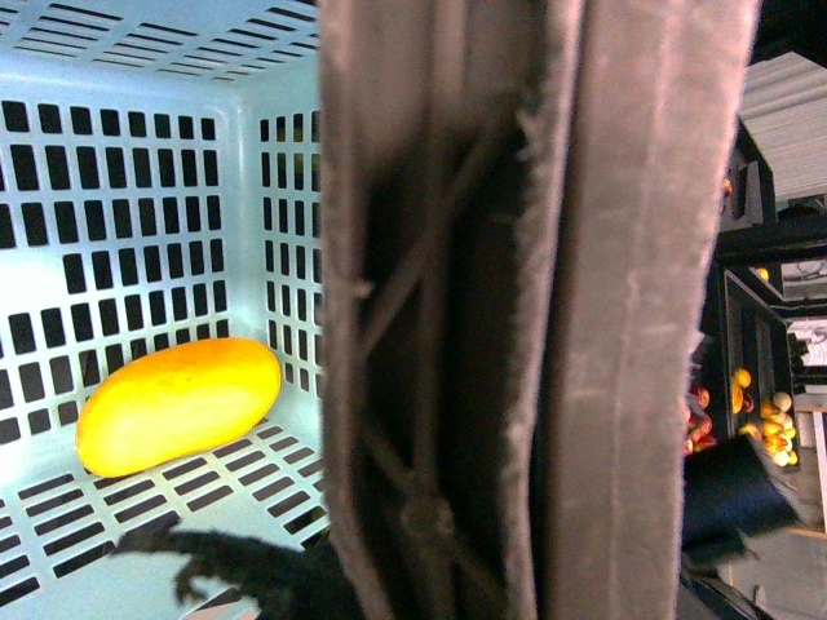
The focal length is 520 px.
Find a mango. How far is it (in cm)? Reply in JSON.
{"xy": [178, 404], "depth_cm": 28.8}
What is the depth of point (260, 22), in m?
0.203
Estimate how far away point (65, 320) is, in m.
0.276
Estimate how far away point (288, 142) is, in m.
0.293
